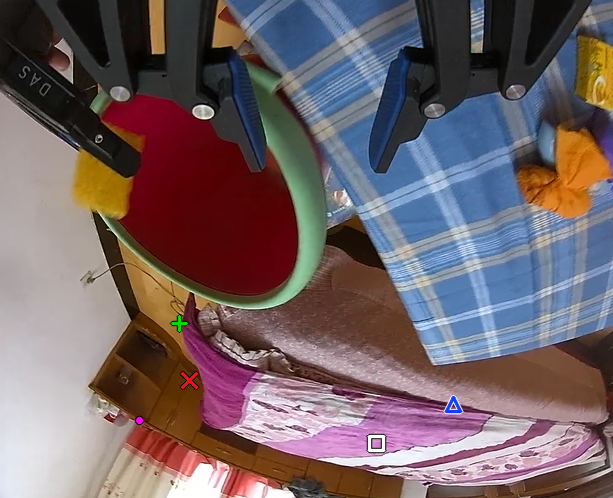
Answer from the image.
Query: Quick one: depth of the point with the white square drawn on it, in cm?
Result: 95 centimeters
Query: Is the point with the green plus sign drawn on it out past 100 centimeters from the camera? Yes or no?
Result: Yes
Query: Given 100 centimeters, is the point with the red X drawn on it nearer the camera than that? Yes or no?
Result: No
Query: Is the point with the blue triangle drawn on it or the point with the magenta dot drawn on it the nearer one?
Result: The point with the blue triangle drawn on it
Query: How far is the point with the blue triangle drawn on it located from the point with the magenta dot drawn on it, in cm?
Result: 237 centimeters
